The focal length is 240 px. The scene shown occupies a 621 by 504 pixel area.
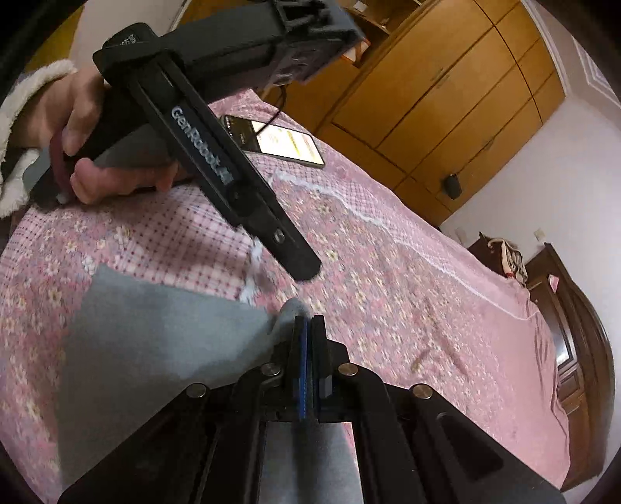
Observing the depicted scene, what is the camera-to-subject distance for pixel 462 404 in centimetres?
22.2

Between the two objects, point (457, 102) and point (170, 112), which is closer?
point (170, 112)

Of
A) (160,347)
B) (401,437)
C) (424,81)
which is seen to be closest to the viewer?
(401,437)

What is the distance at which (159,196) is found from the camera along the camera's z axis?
159 millimetres

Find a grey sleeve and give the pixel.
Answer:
(19, 101)

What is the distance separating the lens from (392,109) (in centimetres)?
127.2

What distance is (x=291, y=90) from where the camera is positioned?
1.157m

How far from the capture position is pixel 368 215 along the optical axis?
33.3 centimetres

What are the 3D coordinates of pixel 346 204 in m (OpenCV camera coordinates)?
(0.048, -0.075, 0.313)

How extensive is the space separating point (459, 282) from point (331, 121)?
1279mm

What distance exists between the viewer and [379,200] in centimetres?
39.3

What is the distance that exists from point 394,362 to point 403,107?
1617 millimetres

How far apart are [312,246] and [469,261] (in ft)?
2.110

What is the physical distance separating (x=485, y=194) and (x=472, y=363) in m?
2.235

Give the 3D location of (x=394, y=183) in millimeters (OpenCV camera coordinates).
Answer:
(655, -603, 1735)

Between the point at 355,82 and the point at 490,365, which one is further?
the point at 355,82

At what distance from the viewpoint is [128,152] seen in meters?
0.103

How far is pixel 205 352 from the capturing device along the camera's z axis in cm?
12.0
